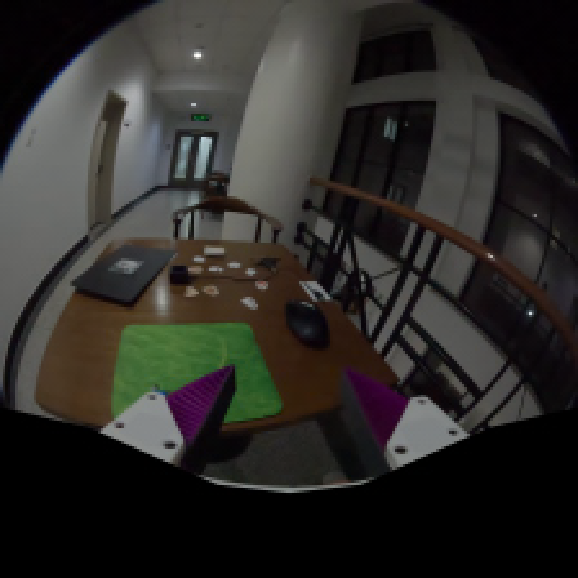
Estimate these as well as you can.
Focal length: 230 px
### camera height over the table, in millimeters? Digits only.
289

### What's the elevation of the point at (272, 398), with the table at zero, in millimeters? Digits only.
0

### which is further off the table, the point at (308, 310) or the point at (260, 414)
point at (308, 310)

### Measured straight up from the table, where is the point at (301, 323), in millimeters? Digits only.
33

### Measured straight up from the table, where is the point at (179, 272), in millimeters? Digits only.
27

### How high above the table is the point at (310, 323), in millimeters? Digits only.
39

